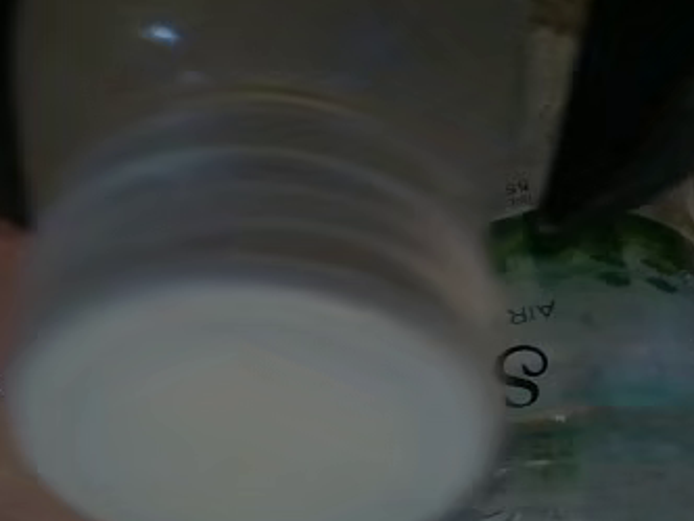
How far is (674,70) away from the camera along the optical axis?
8.0 cm

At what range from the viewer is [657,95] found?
82mm

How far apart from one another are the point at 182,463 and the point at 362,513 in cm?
1.7

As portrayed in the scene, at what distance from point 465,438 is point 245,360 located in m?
0.020

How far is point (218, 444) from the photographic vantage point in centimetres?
7.1

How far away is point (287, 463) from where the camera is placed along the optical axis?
7.3cm

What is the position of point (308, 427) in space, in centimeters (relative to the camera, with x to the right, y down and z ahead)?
(-0.3, 1.4, 7.0)

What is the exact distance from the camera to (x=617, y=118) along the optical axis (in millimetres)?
86

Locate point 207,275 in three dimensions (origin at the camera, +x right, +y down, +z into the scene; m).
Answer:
(-0.010, 0.001, 0.059)

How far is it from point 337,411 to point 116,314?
0.019m

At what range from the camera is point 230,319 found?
6.1 centimetres

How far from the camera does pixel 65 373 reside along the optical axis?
64 millimetres

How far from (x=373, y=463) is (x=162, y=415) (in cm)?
1.9

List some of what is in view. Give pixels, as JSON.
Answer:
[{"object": "white-capped bottle", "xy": [260, 262]}]

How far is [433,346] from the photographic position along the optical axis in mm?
64
